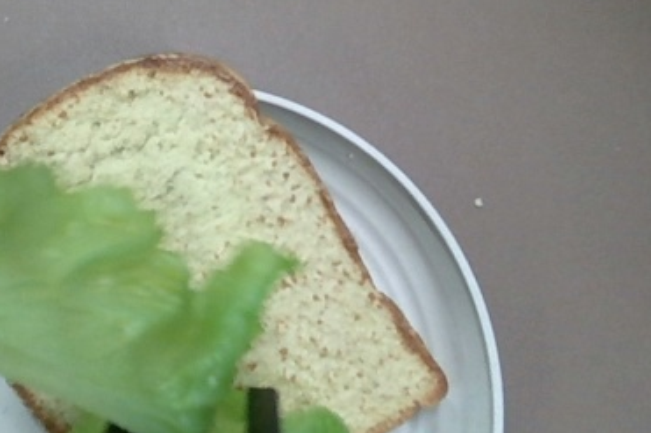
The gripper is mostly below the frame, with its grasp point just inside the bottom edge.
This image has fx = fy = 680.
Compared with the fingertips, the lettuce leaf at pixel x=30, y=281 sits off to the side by 0.03 metres to the left.
